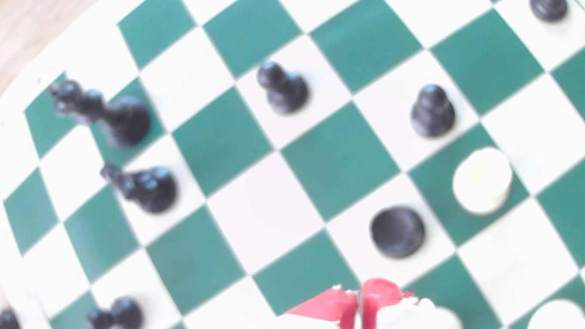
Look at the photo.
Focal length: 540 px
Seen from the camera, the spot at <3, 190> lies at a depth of 25.6 centimeters.
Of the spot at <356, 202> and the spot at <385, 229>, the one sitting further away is the spot at <356, 202>.
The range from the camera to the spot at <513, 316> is 18.3 centimeters.
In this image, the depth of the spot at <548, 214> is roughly 18.6 centimeters.
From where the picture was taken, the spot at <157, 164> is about 23.1 centimeters away.
